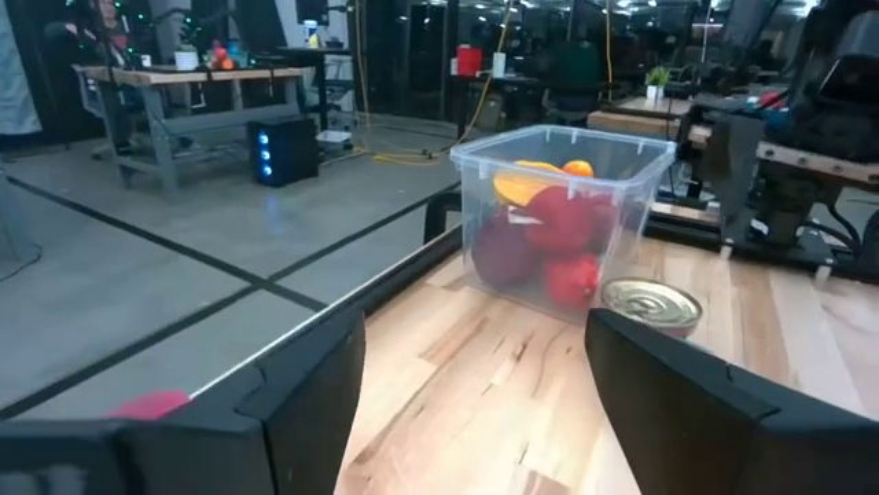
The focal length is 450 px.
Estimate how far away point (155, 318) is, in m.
1.833
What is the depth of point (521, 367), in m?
0.374
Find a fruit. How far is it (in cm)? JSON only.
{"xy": [569, 272], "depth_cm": 41.9}
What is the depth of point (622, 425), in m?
0.091
